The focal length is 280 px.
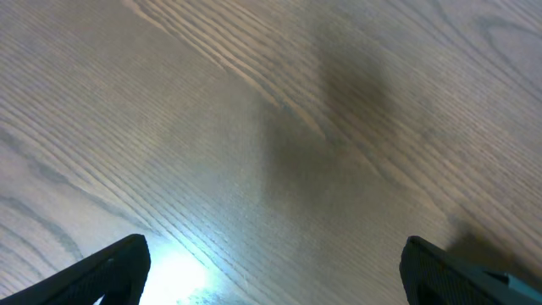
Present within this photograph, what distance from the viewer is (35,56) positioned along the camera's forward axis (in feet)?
0.984

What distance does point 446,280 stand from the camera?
0.071 m

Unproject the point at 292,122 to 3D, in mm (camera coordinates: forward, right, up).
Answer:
(308, 22, 34)

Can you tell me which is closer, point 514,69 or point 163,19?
point 163,19

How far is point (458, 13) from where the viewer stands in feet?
1.156

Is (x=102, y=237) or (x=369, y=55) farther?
(x=369, y=55)

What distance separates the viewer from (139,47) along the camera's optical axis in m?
0.310

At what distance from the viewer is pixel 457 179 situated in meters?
0.311

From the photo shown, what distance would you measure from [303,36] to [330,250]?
0.245 metres

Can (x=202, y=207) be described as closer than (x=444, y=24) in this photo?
Yes

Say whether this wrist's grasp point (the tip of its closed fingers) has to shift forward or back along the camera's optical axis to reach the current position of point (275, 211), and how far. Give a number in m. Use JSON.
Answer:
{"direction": "forward", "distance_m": 0.194}

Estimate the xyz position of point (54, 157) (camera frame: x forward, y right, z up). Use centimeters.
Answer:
(28.2, -22.7, -0.4)

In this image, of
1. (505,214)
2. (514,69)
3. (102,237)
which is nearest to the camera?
(102,237)

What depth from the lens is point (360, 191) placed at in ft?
0.983

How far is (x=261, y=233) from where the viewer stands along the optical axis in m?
0.284

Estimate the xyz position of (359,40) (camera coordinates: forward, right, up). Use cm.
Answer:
(33.4, 10.6, 13.7)

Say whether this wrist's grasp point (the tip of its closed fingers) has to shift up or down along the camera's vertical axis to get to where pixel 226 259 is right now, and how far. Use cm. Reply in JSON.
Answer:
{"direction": "down", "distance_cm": 7.4}

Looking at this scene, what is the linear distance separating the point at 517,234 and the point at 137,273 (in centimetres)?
38.8

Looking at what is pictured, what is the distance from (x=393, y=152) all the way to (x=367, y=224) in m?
0.086

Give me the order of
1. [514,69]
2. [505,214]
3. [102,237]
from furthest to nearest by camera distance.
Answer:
[514,69] > [505,214] > [102,237]

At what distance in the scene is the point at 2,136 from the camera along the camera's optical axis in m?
0.282

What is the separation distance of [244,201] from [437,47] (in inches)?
11.88

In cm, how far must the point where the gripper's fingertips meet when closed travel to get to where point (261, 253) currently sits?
19.8

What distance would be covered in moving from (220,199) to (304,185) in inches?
3.54

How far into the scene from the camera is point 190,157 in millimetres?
293

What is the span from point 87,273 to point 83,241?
256 mm

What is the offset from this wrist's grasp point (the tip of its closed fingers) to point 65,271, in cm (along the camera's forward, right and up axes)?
(-2.9, -5.0, 0.5)
